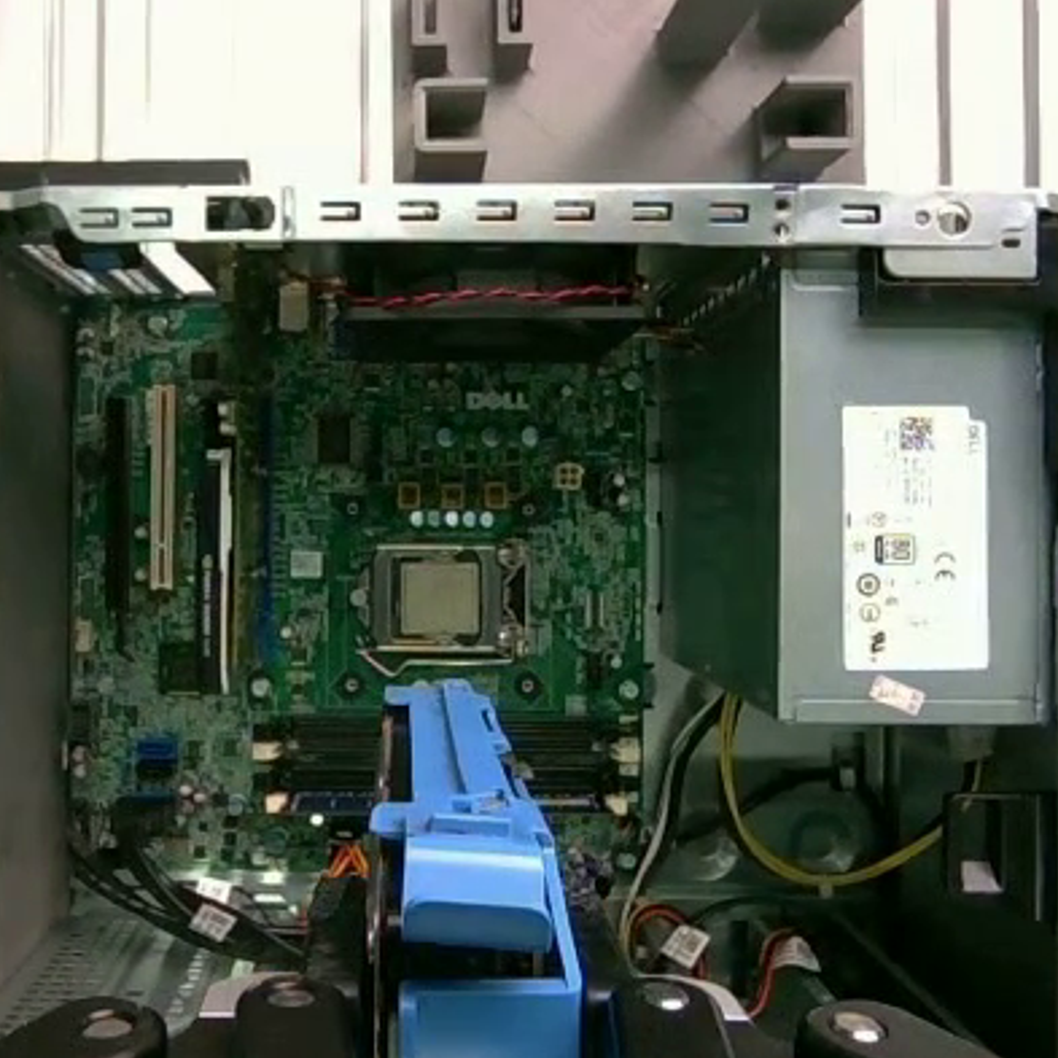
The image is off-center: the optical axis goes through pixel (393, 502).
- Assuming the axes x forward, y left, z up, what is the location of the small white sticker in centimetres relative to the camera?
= 31.2, -13.9, -0.5
